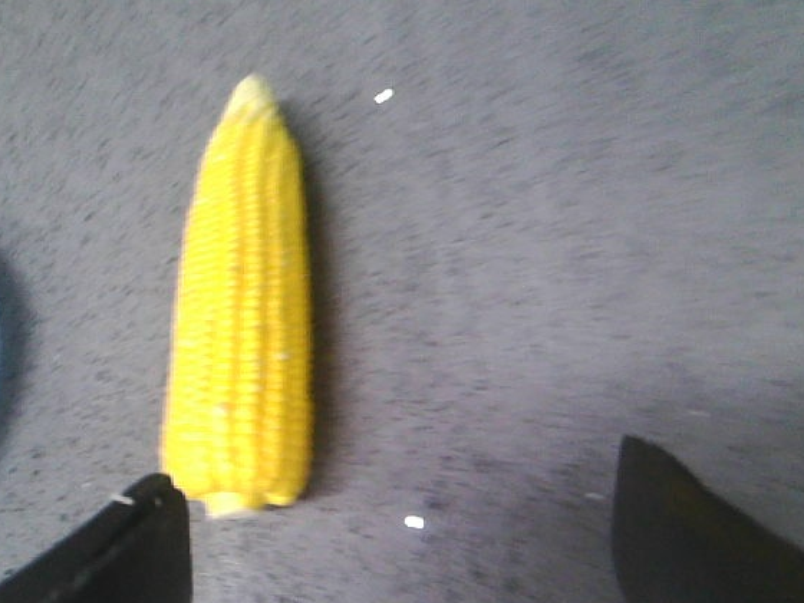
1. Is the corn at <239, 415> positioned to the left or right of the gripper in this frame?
Left.
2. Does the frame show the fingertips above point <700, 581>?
Yes.
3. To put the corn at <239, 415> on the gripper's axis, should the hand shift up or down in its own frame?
Down.
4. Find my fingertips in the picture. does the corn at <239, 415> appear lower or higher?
Higher.
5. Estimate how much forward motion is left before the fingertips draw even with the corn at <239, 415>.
10.9 centimetres.
